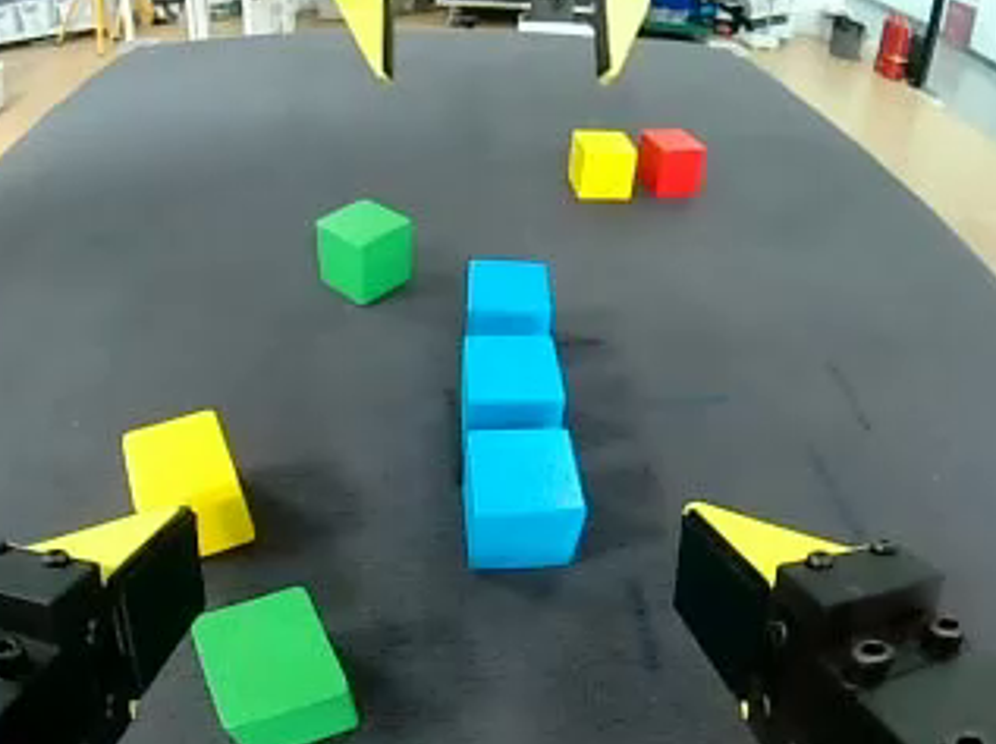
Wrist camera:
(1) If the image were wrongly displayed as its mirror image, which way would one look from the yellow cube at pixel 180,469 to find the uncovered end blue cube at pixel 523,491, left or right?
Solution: Left
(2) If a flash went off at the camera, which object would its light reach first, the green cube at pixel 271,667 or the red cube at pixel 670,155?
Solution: The green cube
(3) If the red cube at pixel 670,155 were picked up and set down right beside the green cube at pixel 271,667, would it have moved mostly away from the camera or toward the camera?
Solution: Toward the camera
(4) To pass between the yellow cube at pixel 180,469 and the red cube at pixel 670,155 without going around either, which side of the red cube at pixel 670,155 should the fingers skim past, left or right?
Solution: Left
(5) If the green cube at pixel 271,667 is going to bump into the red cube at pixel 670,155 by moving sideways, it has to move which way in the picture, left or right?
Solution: Right
